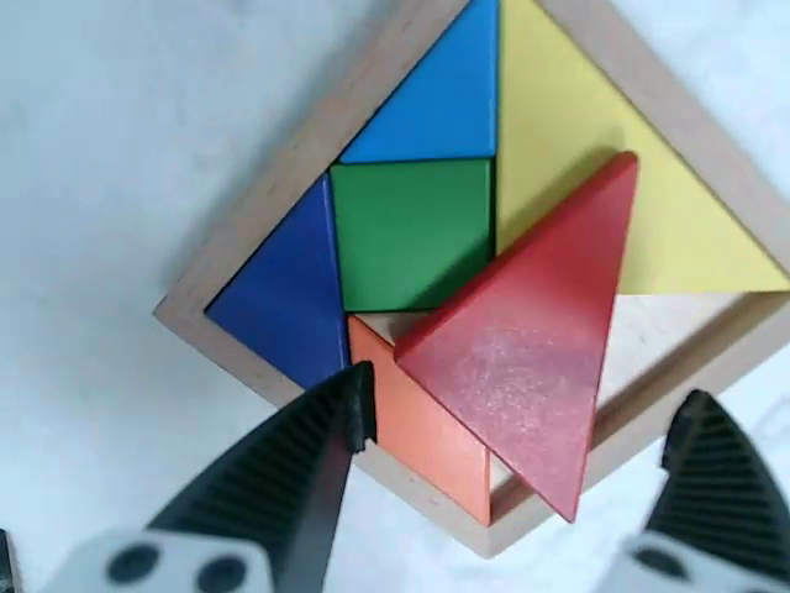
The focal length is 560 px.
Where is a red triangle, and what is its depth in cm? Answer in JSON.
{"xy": [509, 355], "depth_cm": 12.8}
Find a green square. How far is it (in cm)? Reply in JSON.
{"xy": [412, 219], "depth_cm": 12.7}
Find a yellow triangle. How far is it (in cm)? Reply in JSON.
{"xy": [565, 120], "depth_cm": 11.8}
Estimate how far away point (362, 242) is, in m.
0.130
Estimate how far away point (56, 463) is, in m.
0.168
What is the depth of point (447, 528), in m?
0.165
